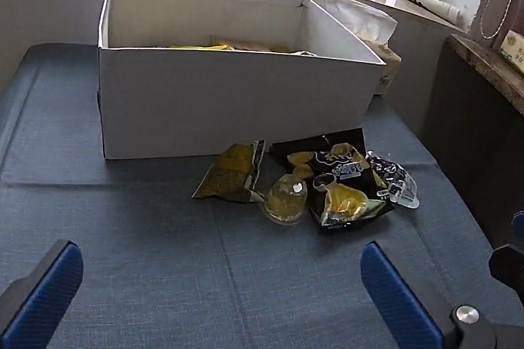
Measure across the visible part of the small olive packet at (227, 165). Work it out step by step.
Physical span ~ 4.8 cm
Edges: (226, 200), (229, 147)
Span in the image = sqrt((229 - 226)**2 + (200 - 147)**2) = 53 px
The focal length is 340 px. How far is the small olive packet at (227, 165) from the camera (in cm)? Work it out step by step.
Distance = focal length * physical span / span in the image = 340 * 4.8 / 53 = 30.8 cm
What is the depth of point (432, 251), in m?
0.30
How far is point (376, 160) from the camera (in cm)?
37.2
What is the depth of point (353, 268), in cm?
27.3
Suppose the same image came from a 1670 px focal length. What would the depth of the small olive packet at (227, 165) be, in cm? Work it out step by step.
Distance = focal length * physical span / span in the image = 1670 * 4.8 / 53 = 151.2 cm
